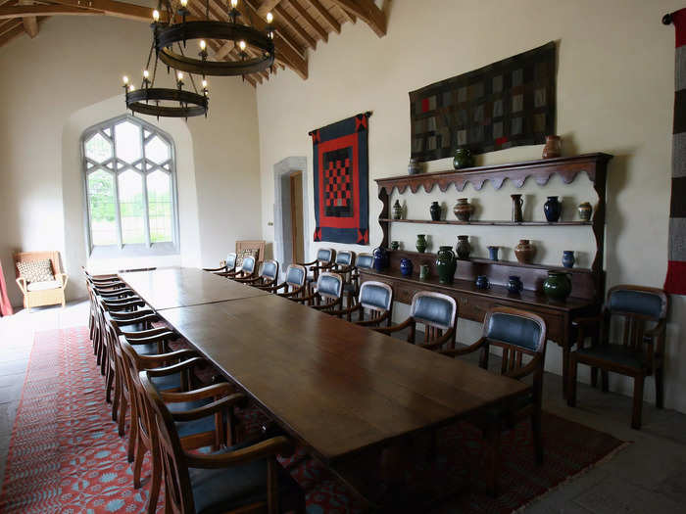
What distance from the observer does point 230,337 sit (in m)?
2.38

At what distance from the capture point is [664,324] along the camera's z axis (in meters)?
2.78

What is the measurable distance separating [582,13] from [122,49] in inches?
286

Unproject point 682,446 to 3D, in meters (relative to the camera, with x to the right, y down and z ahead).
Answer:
(1.96, 1.10, 2.41)

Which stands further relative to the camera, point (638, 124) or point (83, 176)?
point (83, 176)

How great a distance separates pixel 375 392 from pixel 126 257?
25.6 feet

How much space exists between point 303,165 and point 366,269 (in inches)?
114

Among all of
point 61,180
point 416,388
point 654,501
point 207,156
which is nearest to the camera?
point 416,388

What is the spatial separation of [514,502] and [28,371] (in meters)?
4.19

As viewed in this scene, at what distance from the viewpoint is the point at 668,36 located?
110 inches

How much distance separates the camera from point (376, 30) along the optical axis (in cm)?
518

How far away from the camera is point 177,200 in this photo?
8656 mm

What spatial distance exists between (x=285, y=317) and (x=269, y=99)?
6.51 m

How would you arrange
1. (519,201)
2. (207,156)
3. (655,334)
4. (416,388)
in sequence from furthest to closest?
(207,156)
(519,201)
(655,334)
(416,388)

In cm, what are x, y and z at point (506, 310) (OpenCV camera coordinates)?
(93, 31, 237)

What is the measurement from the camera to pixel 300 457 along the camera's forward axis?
2.35m

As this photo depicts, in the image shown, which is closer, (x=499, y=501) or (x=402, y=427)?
(x=402, y=427)

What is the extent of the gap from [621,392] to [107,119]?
873 centimetres

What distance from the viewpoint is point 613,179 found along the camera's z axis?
123 inches

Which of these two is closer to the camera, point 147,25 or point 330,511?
point 330,511

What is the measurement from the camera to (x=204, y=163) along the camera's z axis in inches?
325

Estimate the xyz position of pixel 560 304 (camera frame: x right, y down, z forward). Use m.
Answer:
(1.59, 0.35, 3.05)

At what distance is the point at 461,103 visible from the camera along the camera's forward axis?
4.27 metres
